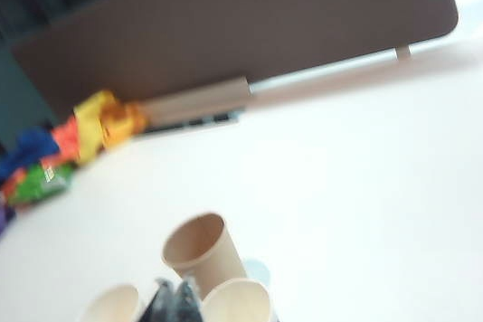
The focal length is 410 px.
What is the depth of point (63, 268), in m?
0.68
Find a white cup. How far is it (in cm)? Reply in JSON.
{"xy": [111, 316], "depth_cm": 40.5}
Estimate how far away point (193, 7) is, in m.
0.89
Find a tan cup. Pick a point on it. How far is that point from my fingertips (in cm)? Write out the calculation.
Where the fingertips would meet: pixel (177, 284), depth ~ 9.6 cm
Tan cup: pixel (202, 260), depth ~ 39.4 cm
Forward = object depth - fingertip depth = 39.4 - 9.6 = 29.8 cm
Right of the fingertips ~ -0.4 cm
Down from the fingertips ~ 9.3 cm
Straight-line distance = sqrt(forward**2 + right**2 + down**2) = sqrt(29.8**2 + (-0.4)**2 + 9.3**2) = 31.2 cm
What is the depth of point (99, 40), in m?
1.07
